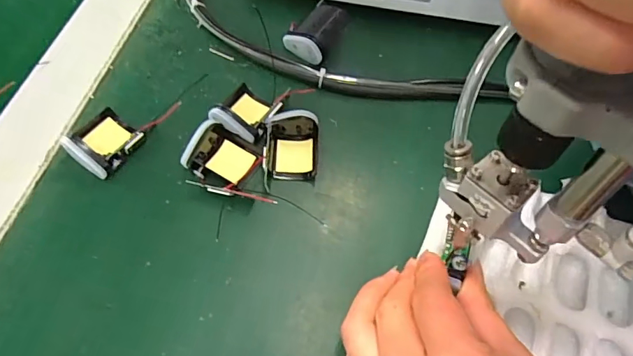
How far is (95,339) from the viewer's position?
0.828 feet

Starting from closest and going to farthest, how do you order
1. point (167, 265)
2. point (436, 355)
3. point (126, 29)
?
point (436, 355)
point (167, 265)
point (126, 29)

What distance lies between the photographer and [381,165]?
0.32m

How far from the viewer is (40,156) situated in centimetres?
30.3

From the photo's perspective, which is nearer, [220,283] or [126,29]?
[220,283]

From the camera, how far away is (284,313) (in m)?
0.27

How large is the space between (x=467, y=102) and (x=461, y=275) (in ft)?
0.32

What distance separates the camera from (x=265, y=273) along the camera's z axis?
0.906 ft

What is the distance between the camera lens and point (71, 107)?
324 millimetres

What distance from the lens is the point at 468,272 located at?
0.807 feet

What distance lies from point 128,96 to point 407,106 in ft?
0.67

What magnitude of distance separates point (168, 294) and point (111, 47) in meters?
0.20

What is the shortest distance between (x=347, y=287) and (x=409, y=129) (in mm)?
128

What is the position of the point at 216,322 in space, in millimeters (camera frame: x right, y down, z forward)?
(-56, 81, 260)

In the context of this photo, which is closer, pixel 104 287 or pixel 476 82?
pixel 476 82

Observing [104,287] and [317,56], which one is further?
[317,56]

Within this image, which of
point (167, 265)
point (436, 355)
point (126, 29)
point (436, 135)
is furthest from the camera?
point (126, 29)

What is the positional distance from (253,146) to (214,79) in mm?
74

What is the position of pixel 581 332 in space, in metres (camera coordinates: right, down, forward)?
(0.143, 0.083, 0.250)

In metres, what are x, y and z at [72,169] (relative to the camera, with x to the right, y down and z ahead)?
(-0.158, -0.005, 0.300)

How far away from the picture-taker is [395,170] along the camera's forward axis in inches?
12.53

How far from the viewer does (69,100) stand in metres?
0.33

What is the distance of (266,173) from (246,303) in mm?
82
